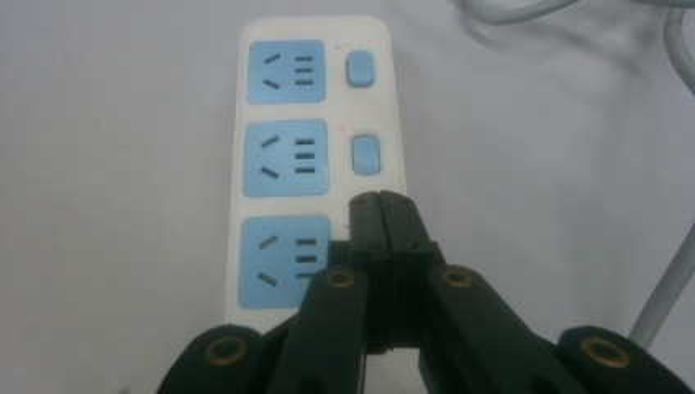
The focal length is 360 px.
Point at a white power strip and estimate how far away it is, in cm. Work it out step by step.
Location: (317, 130)
Edge pixels: (234, 170), (404, 178)
Apparent size = sqrt((404 - 234)^2 + (178 - 170)^2) = 170 px
True size: about 6.9 cm
Depth = focal length * true size / apparent size = 360 * 6.9 / 170 = 14.6 cm
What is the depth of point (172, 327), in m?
0.153
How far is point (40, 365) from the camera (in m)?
0.147
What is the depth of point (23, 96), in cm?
18.4
